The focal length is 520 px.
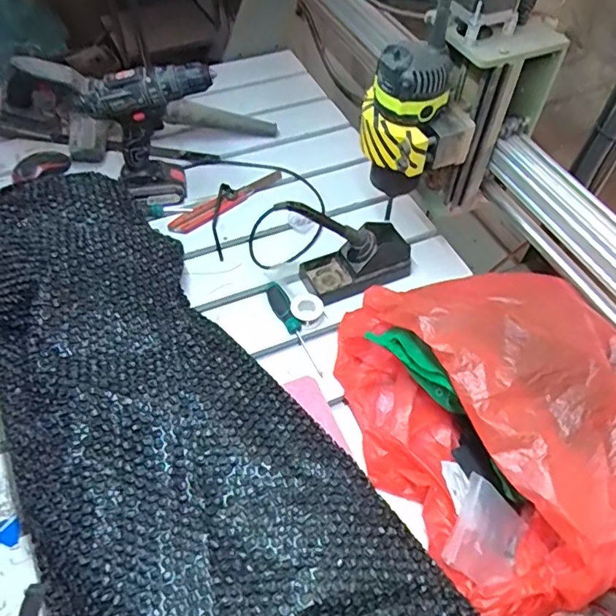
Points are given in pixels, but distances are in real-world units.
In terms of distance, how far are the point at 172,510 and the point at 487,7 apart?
22.54 inches

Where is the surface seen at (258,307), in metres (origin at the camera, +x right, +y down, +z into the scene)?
(-0.071, -0.001, 0.743)

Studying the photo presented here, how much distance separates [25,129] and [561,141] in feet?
3.431

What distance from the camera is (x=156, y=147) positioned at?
0.889 metres

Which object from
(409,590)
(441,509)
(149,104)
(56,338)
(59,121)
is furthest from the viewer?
(59,121)

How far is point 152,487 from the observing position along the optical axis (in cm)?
50.7

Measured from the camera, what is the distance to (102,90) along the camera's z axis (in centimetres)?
70.0

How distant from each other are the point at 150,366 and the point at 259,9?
2.718 ft

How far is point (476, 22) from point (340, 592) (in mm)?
551

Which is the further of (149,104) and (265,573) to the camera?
(149,104)

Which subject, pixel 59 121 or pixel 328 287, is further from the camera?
pixel 59 121

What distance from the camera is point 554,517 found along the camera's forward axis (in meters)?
0.445

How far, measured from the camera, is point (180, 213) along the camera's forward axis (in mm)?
830

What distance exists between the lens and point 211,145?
0.928 m

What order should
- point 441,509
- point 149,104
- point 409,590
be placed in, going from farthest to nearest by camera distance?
1. point 149,104
2. point 441,509
3. point 409,590

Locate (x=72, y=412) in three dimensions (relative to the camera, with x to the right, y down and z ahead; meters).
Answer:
(-0.239, 0.106, 0.531)

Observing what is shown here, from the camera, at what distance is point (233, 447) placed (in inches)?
21.01

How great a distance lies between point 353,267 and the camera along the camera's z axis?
72.8 cm

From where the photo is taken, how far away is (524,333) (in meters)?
0.518

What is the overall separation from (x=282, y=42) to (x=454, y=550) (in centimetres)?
105.3

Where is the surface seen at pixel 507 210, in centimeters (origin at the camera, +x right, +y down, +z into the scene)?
(25.9, -12.6, 67.7)

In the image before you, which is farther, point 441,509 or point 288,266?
point 288,266

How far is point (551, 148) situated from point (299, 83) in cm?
55.2
